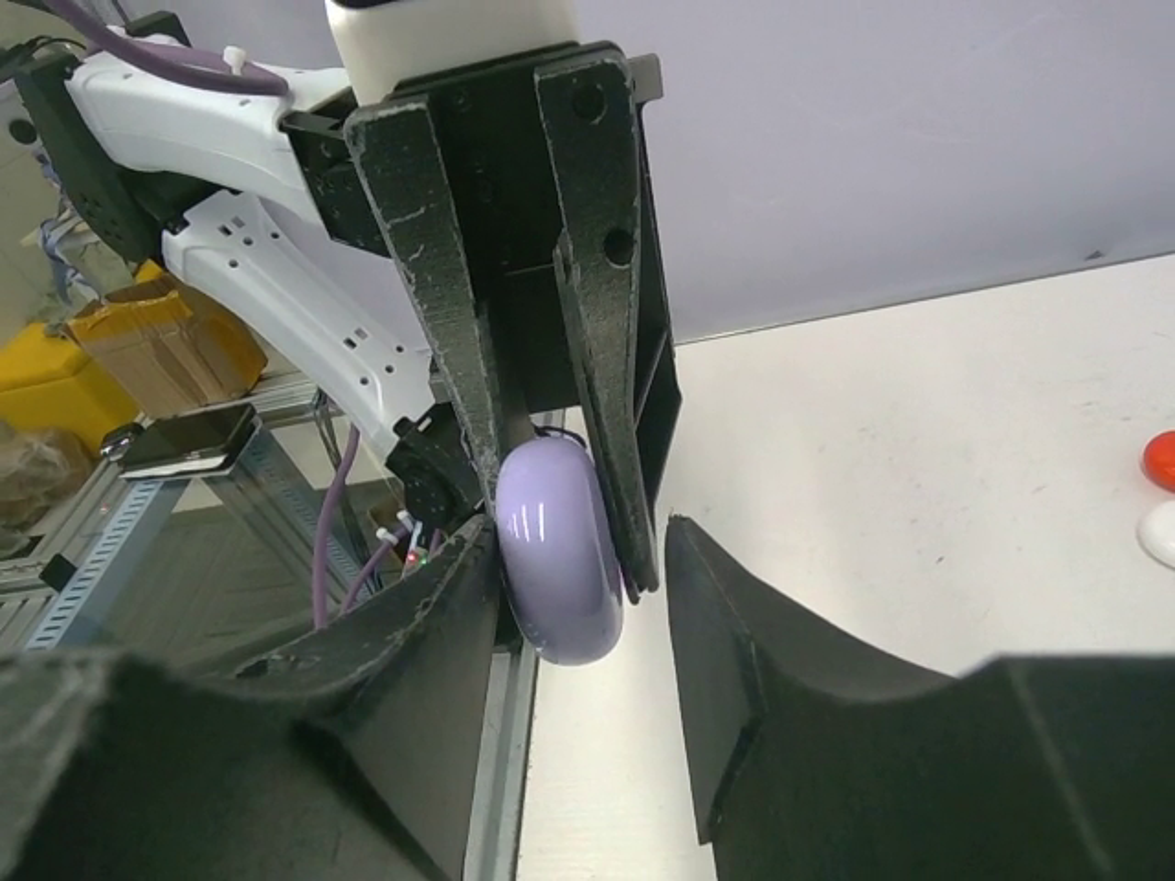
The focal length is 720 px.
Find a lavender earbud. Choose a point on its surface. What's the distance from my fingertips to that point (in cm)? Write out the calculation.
Where the fingertips would meet: pixel (583, 530), depth ≈ 14.9 cm
Lavender earbud: pixel (564, 591), depth ≈ 13.7 cm
Forward = object depth - fingertip depth = 13.7 - 14.9 = -1.2 cm
Right of the fingertips ≈ -0.4 cm
Down from the fingertips ≈ 1.0 cm
Straight-line distance = √(forward² + right² + down²) = √((-1.2)² + (-0.4)² + 1.0²) = 1.6 cm
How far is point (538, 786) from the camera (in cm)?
42.7
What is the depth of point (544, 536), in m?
0.136
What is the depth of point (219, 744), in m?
0.042
